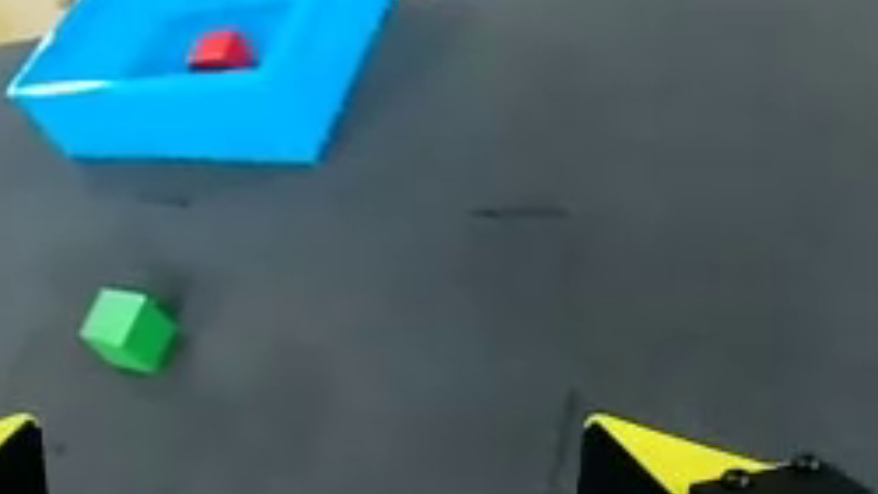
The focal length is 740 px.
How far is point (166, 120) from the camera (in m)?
0.43
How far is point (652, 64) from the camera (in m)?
0.37
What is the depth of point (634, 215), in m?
0.31
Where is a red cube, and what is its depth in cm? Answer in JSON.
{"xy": [218, 50], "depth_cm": 47.1}
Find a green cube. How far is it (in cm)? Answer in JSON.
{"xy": [131, 331], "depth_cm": 34.6}
